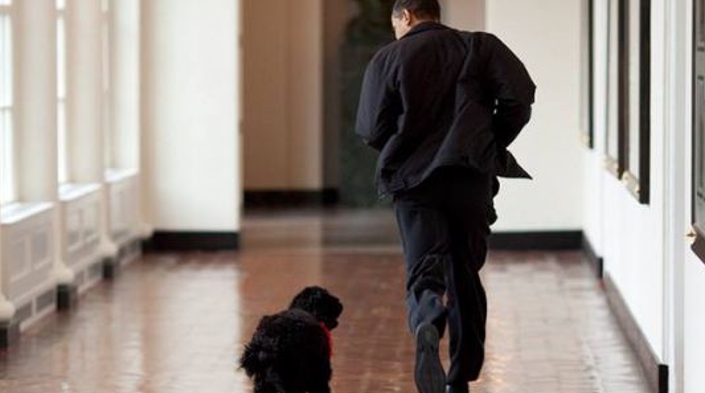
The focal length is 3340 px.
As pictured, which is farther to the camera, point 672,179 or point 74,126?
point 74,126

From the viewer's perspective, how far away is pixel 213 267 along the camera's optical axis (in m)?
25.9

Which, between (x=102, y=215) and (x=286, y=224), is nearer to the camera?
(x=102, y=215)

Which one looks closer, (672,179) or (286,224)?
(672,179)

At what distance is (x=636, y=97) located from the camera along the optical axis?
58.8ft

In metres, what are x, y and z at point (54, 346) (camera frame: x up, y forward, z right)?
(-0.83, 18.52, -1.65)

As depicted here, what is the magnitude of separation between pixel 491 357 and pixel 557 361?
1.52 feet

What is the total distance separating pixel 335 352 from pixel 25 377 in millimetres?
2186

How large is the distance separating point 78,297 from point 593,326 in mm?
4207

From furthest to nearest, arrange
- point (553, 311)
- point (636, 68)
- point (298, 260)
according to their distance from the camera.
point (298, 260) > point (553, 311) > point (636, 68)

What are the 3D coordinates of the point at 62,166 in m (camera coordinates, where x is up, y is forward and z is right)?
(0.22, 23.75, -2.06)

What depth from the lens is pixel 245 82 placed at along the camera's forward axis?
3826 cm

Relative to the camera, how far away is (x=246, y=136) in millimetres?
38442

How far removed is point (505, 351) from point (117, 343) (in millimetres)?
2218

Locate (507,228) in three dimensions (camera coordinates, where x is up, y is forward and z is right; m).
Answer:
(-0.27, 28.30, 1.31)

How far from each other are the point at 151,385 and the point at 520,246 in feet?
41.0

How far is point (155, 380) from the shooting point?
16.3m

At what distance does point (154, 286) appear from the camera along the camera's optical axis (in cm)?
2363

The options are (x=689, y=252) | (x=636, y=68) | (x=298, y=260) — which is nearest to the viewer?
(x=689, y=252)

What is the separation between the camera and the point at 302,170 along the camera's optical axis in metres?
38.5

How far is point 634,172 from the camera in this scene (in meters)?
18.1

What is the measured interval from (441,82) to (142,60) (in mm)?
14849

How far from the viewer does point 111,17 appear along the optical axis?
88.9 feet
